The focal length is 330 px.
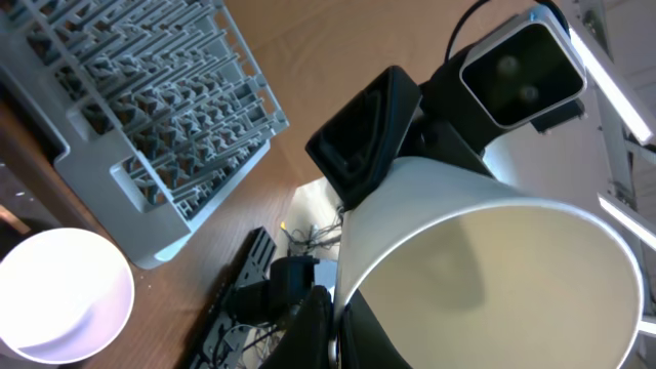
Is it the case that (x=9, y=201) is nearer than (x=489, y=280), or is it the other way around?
(x=489, y=280)

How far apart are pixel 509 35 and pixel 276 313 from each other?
0.424 m

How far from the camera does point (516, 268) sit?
0.408 feet

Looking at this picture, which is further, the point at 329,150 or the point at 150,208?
the point at 150,208

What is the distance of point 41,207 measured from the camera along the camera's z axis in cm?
34.1

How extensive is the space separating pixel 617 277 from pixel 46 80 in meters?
0.459

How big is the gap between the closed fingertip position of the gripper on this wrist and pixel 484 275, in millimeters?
74

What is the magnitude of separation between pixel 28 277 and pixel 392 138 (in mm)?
344

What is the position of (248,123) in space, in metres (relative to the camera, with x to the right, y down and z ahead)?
(-0.195, -0.146, 0.790)

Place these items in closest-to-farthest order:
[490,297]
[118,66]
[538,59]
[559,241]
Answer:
1. [559,241]
2. [490,297]
3. [538,59]
4. [118,66]

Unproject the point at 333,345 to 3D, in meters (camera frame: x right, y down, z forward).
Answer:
(0.000, 0.029, 0.060)

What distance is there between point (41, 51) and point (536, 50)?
1.393ft

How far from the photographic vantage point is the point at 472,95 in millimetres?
176

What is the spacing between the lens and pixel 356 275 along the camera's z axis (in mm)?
77

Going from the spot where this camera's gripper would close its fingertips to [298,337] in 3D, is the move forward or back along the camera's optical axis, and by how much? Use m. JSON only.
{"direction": "back", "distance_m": 0.032}

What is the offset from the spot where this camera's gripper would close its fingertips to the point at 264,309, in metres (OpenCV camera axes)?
(-0.093, 0.143, 0.379)

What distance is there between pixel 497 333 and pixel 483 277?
2.1 centimetres

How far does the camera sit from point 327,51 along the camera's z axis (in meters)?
0.863

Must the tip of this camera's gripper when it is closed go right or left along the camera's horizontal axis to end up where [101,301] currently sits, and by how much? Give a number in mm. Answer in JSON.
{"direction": "left", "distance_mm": 240}

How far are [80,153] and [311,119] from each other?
644mm

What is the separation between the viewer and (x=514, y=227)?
12.0 centimetres

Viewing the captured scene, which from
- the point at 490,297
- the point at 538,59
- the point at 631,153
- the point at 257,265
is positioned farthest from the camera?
the point at 631,153

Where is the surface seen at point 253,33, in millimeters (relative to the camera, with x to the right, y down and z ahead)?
(-200, -394, 859)

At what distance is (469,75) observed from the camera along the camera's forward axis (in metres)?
0.173

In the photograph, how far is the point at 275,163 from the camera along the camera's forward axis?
35.87 inches

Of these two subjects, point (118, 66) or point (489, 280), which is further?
point (118, 66)

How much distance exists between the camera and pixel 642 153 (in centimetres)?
283.0
